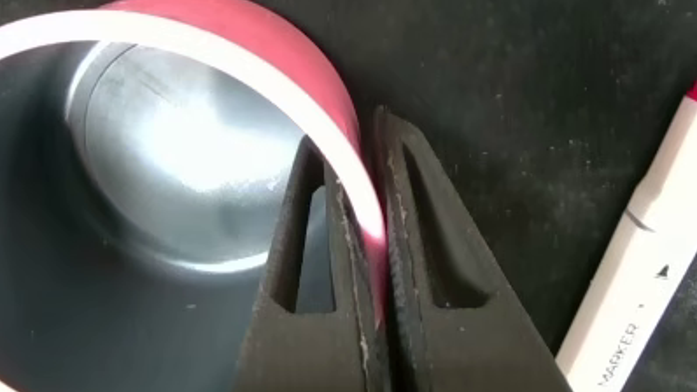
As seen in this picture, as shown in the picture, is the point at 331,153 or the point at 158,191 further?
the point at 158,191

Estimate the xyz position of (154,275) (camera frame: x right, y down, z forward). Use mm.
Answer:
(-41, 17, 118)

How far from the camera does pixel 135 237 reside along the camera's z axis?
11.9cm

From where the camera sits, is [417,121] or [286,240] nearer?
[286,240]

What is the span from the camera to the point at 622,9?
0.432 feet

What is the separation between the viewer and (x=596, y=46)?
13.5cm

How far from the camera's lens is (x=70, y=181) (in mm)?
110

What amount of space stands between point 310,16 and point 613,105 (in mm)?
77

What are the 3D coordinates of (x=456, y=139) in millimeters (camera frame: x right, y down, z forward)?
(27, -15, 145)

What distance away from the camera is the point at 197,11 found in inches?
2.98

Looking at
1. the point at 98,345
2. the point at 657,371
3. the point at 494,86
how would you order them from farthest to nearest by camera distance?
the point at 657,371
the point at 494,86
the point at 98,345

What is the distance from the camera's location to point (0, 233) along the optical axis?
0.309ft

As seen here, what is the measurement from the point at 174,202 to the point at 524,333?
0.079m

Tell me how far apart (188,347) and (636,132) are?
11.7 cm

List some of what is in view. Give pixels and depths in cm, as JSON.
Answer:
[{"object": "pink cup", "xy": [112, 245], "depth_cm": 11.6}]

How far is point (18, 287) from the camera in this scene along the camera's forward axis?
3.72 inches

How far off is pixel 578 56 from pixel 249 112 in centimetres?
8.1

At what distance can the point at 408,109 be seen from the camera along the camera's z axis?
0.464 ft
